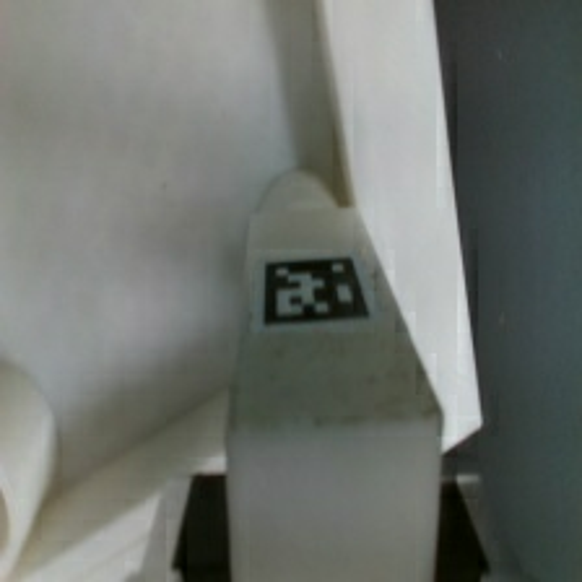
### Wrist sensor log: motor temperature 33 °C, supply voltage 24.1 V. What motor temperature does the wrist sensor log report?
The reported motor temperature is 33 °C.

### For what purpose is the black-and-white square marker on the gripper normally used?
It is normally used to let a camera identify and track the position of the part to which it is attached.

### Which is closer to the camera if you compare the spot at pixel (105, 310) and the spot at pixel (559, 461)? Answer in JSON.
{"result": "spot at pixel (105, 310)"}

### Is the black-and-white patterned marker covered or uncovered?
Fully uncovered

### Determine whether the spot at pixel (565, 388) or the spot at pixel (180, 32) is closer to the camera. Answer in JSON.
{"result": "spot at pixel (180, 32)"}

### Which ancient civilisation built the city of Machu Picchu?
The Inca civilisation

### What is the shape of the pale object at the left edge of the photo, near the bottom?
Rounded, like a cylinder

